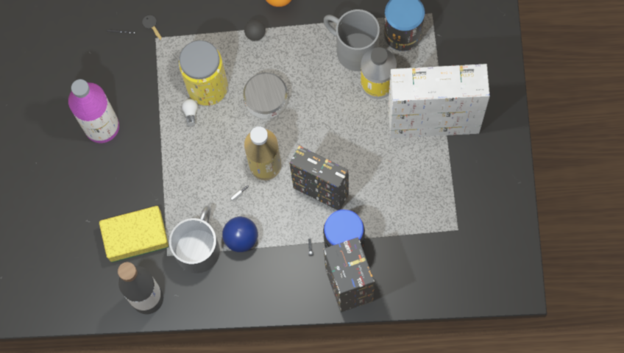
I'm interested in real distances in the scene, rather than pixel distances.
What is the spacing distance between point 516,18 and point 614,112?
2.207 feet

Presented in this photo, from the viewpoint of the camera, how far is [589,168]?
3107 millimetres

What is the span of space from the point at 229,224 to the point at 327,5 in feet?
1.63

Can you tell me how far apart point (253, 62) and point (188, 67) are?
0.20 meters

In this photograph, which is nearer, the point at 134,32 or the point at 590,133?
the point at 134,32

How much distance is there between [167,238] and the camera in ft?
8.09

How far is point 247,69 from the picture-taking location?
2.56m

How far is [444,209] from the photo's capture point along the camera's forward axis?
8.097ft

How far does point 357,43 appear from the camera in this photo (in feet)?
8.42

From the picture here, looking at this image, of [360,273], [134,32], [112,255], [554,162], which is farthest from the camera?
[554,162]

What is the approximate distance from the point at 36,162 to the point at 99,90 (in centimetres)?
23.3

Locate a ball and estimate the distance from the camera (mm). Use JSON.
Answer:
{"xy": [254, 29], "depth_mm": 2541}

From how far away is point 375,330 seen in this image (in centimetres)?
301.1

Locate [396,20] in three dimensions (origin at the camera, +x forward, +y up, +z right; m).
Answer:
(2.463, 0.291, 0.157)

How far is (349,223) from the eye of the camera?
2358 millimetres

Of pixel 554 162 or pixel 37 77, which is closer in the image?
pixel 37 77

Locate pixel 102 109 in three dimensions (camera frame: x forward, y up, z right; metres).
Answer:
(2.396, 0.121, -0.381)

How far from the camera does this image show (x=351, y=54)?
2.47 meters
